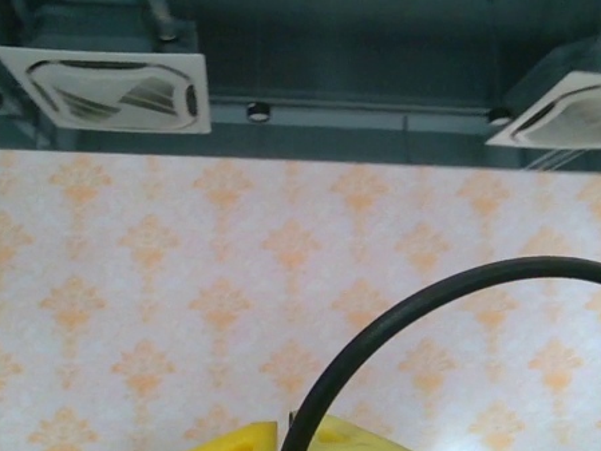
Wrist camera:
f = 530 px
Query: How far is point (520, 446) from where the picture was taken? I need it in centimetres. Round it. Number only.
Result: 53
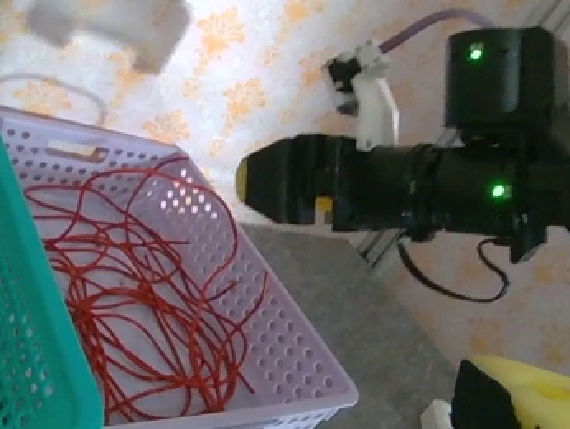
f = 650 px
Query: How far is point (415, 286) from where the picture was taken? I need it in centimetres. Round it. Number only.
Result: 97
